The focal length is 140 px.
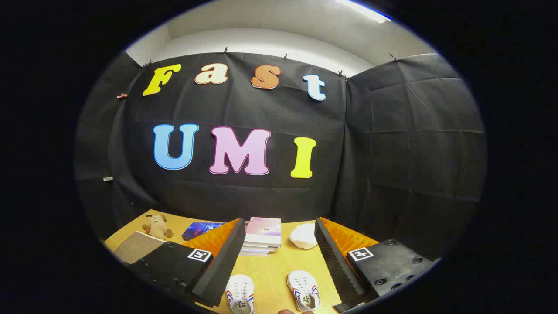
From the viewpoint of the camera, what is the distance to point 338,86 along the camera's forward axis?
3.484ft

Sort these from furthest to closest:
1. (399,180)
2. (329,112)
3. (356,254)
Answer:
(329,112)
(399,180)
(356,254)

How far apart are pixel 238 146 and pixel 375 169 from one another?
3.045ft

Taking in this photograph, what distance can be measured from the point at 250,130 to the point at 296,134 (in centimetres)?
30.9

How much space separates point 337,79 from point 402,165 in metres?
1.03

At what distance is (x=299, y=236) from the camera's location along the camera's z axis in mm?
525

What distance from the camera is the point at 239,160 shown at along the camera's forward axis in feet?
2.75

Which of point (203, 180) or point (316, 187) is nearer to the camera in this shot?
point (203, 180)

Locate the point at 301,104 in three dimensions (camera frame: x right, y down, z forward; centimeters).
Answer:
(13.3, -48.9, 95.6)

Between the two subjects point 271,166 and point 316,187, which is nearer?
point 271,166

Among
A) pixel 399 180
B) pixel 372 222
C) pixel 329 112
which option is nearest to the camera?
pixel 399 180

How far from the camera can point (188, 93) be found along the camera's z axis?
2.313 feet

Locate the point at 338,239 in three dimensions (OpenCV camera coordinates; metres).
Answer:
(0.044, 0.070, 0.093)

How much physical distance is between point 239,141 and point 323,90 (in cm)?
82.5

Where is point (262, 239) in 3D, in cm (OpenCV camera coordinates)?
(-7.7, 34.0, 47.4)

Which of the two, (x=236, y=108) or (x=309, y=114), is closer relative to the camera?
(x=236, y=108)

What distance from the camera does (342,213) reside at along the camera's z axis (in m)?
1.01

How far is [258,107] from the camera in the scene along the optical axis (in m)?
0.86

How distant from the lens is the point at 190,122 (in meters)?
0.73

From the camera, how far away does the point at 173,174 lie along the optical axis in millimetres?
714

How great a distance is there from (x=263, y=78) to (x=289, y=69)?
0.830 ft

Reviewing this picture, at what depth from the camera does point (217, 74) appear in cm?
75.2

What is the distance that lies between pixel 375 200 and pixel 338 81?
1198mm
